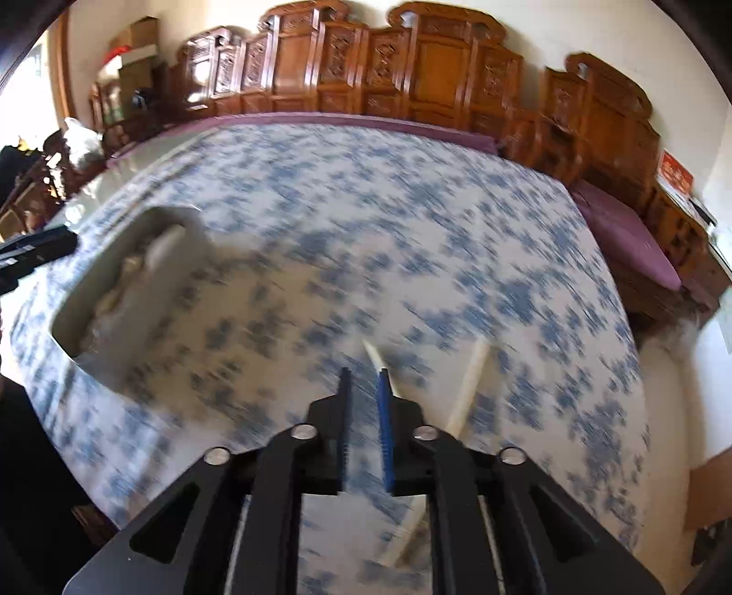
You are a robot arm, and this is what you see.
Determine the distance from the surface at (290, 187) to the surface at (283, 472). Use meters.

around 0.399m

How much distance separates the camera from the surface at (455, 171)? Use meters.

around 0.449m

please estimate depth for the surface at (283, 472)
Use meters.

around 0.060m

